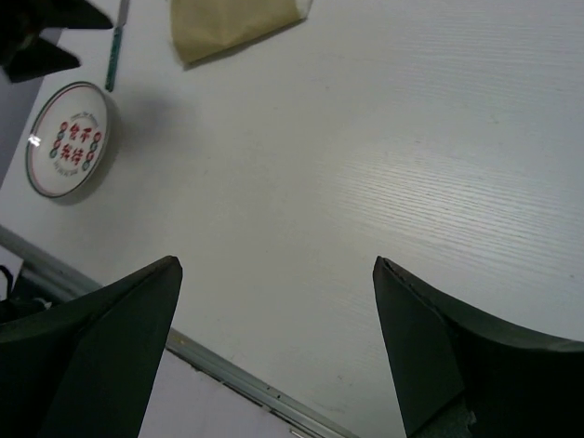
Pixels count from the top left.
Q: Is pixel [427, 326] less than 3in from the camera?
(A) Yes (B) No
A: B
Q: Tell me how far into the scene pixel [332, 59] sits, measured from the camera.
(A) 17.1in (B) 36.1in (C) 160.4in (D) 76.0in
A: A
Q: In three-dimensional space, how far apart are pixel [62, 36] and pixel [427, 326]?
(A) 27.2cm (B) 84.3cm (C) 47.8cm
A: B
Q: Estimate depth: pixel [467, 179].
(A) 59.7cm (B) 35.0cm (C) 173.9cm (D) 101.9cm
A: B
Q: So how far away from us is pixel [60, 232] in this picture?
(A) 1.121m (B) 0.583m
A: B
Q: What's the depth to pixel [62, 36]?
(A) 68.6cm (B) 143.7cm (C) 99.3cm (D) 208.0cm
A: A
